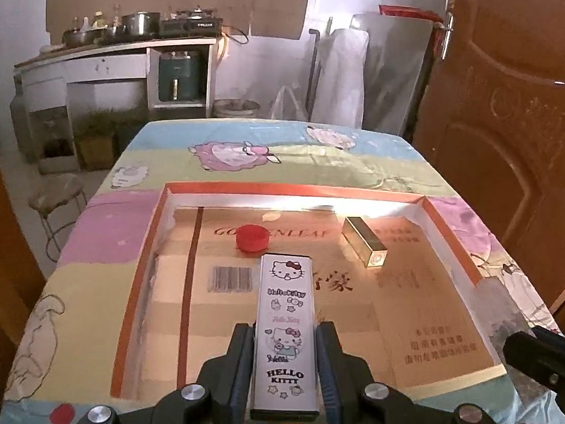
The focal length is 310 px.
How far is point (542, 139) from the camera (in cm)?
47.6
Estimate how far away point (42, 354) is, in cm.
17.0
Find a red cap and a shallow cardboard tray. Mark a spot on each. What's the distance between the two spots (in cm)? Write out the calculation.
Red cap: pixel (253, 237), depth ≈ 27.6 cm
Shallow cardboard tray: pixel (140, 283), depth ≈ 21.4 cm
Difference across the image ≈ 8.7 cm
Depth difference = 27.6 − 21.4 = 6.2 cm
Distance = √(difference across the image² + depth difference²) = √(8.7² + 6.2²) = 10.7 cm
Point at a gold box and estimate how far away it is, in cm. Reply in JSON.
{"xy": [364, 241], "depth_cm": 28.3}
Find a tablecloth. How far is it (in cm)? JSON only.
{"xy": [51, 303], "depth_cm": 20.3}
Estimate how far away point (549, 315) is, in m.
0.267
